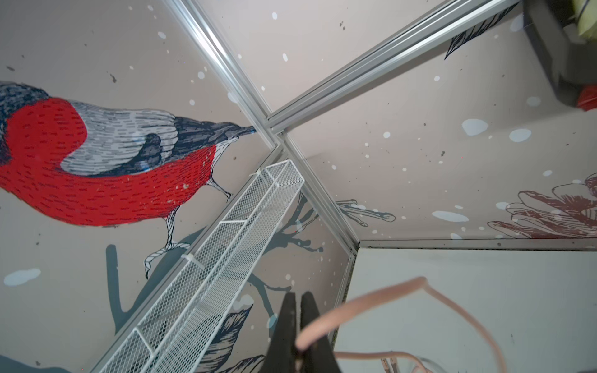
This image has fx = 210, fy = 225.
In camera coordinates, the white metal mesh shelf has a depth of 25.8 cm.
